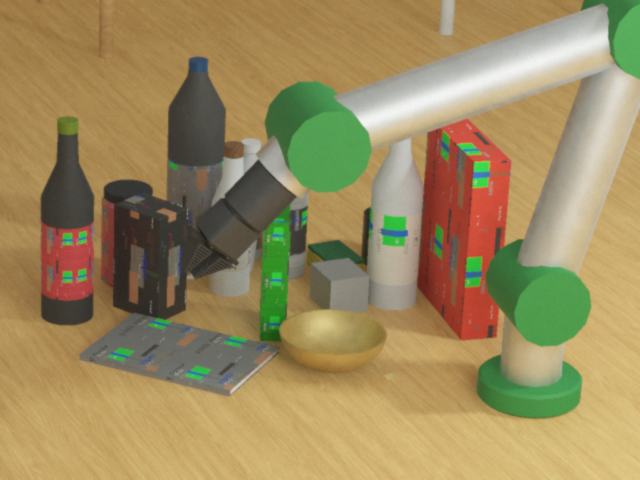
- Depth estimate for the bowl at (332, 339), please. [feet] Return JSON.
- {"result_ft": 10.7}
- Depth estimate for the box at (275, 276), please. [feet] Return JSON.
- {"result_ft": 10.6}
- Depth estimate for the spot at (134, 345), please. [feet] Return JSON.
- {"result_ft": 10.5}
